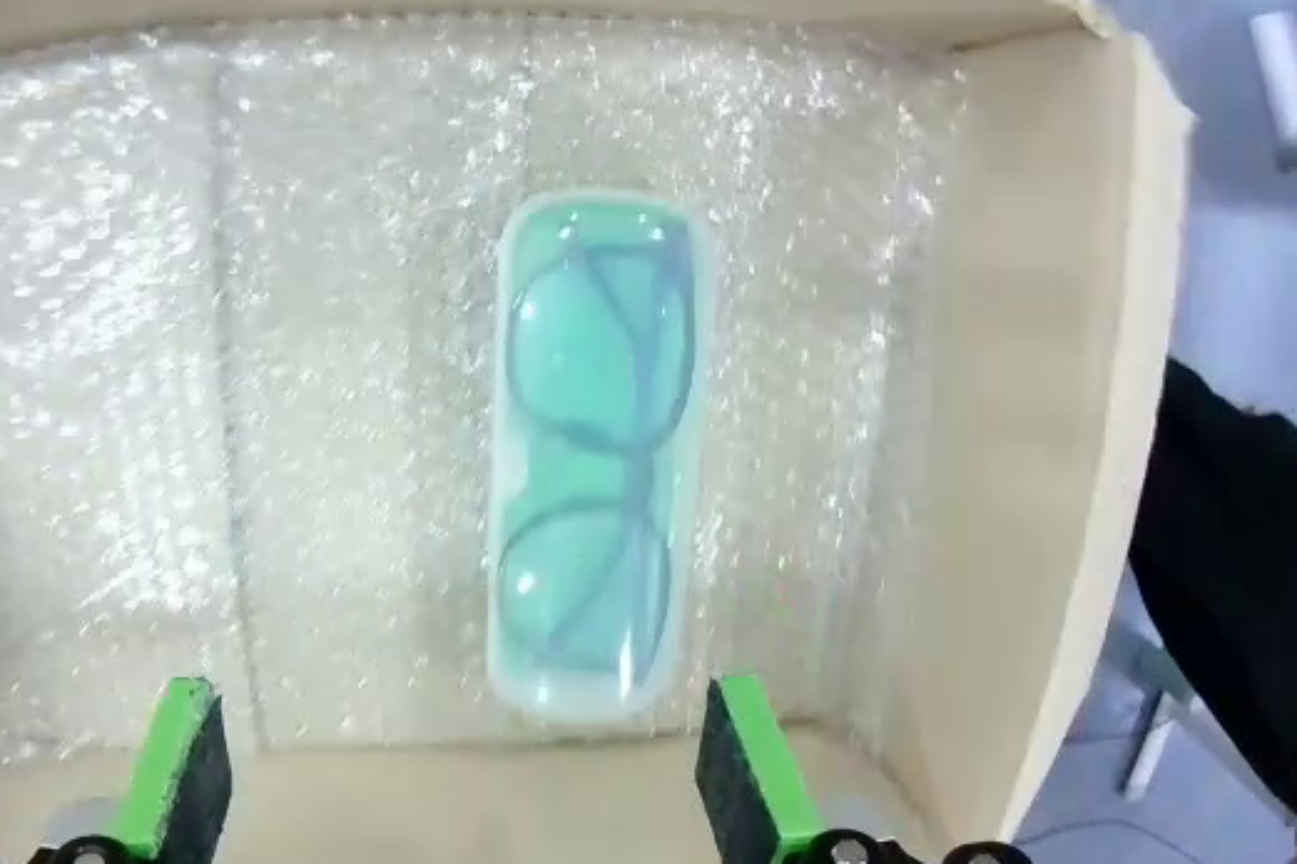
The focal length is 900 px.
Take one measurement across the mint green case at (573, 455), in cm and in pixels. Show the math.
Physical size ≈ 6.0 cm
Edges: (494, 452), (698, 461)
Apparent size = √((698 - 494)² + (461 - 452)²) = 204 px
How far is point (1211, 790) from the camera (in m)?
1.673
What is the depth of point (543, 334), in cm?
23.8
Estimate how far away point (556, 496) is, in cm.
25.0
